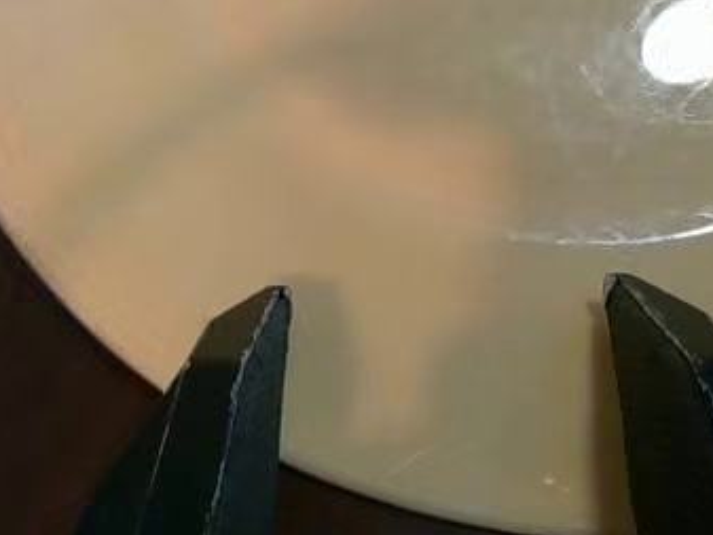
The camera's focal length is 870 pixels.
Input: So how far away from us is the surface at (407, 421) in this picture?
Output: 0.11 m
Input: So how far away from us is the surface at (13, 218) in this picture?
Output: 0.12 m
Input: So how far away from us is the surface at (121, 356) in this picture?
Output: 0.12 m
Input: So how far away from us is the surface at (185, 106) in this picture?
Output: 0.12 m
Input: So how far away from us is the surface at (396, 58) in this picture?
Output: 0.12 m
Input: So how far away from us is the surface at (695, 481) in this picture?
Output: 0.08 m
